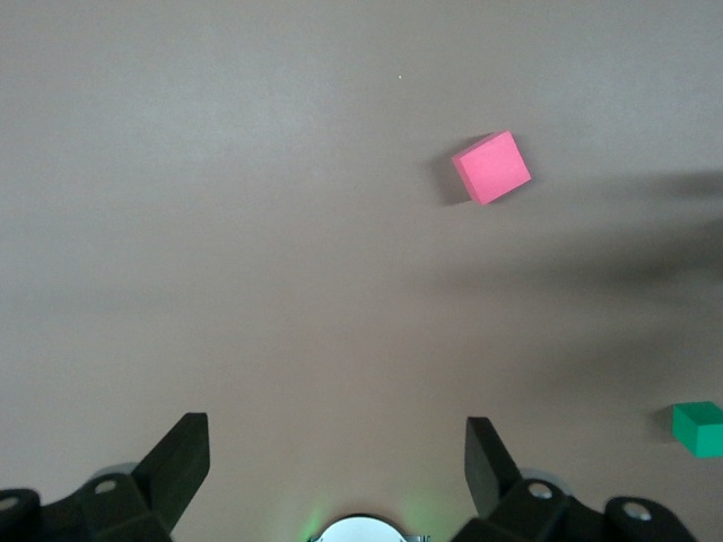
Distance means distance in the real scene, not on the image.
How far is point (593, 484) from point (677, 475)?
0.12 m

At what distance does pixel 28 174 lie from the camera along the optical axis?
1.840 feet

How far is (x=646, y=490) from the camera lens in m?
0.64

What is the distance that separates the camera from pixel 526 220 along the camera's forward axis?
545 mm

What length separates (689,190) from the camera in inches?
20.70

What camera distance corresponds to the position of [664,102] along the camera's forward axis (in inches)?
19.72

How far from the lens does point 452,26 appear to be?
49.1cm

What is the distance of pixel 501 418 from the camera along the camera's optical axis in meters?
0.62

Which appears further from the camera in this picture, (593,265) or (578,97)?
(593,265)

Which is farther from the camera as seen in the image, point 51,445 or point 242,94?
point 51,445

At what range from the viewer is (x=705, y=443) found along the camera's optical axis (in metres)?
0.56

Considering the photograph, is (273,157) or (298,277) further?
(298,277)

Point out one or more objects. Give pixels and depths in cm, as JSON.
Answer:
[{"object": "pink cube", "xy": [491, 168], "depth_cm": 47.5}]

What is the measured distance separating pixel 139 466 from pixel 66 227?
23.01 inches

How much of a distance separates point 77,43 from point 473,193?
0.50 metres

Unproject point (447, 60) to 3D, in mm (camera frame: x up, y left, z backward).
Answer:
(248, -95, -500)

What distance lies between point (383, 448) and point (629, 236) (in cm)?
44.3

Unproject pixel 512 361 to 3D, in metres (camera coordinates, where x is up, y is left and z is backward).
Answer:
(-0.118, -0.202, -0.598)
